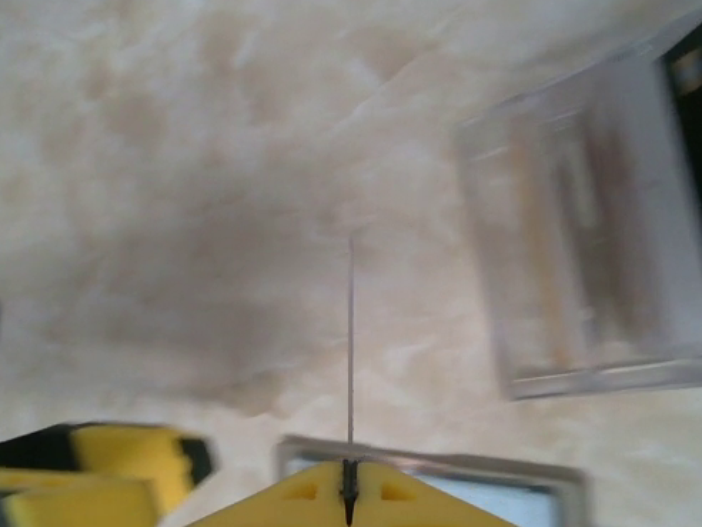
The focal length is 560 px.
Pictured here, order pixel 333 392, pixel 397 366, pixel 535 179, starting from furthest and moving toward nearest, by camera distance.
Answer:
pixel 333 392, pixel 397 366, pixel 535 179

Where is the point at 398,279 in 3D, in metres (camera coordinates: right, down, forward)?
(0.023, 0.008, 0.274)

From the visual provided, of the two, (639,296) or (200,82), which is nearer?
(639,296)

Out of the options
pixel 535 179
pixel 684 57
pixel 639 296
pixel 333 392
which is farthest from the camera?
pixel 333 392

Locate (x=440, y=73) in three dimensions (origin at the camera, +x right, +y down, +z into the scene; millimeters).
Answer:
(42, -89, 267)

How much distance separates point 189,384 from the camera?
353 millimetres

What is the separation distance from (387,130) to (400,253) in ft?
0.203

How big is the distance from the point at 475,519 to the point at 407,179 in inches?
8.55

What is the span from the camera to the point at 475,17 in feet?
0.849

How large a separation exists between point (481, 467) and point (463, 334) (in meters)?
0.059

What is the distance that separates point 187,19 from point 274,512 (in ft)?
1.213

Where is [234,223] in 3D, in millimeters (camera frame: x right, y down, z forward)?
(-70, -24, 337)

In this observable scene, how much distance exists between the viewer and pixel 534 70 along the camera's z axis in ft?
0.795

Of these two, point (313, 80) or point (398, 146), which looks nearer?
point (398, 146)

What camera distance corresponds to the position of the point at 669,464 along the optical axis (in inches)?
8.08

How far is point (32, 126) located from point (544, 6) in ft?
1.404

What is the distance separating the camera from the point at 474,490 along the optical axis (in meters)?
0.238

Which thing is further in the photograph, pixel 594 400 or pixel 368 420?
pixel 368 420

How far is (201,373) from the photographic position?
0.347m

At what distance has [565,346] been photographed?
229 millimetres

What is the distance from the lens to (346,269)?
291 mm

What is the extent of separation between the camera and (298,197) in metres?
0.311

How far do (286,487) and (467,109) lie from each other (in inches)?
8.49
